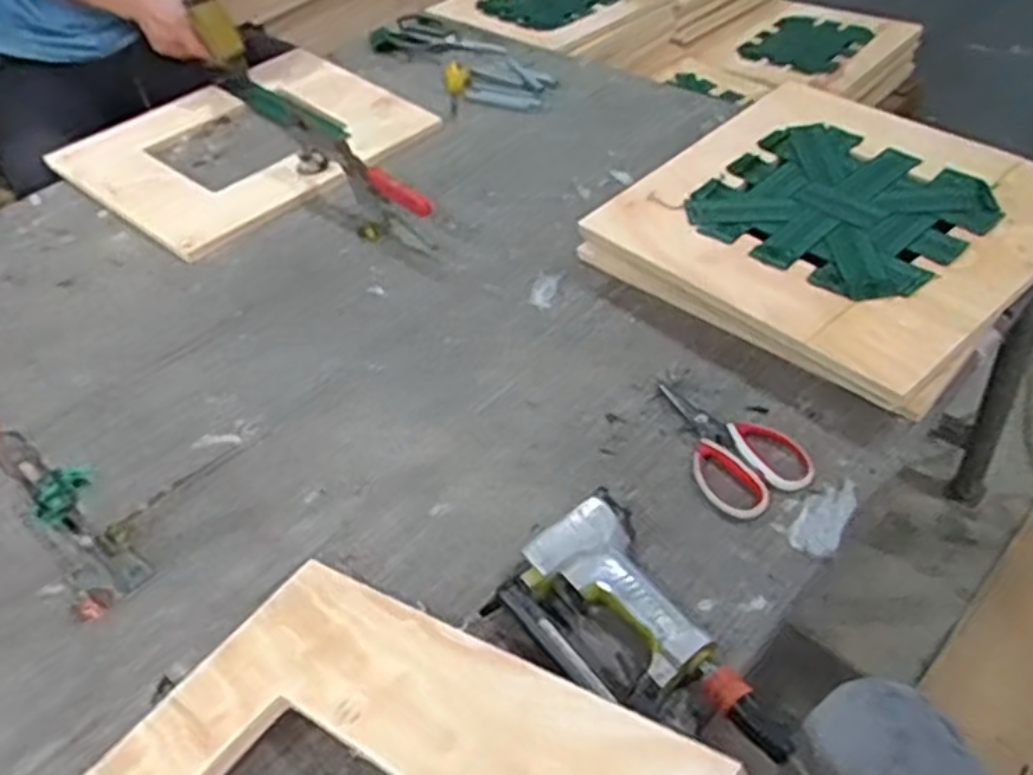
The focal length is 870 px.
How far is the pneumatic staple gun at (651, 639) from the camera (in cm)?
66.8
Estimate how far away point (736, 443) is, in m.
0.815
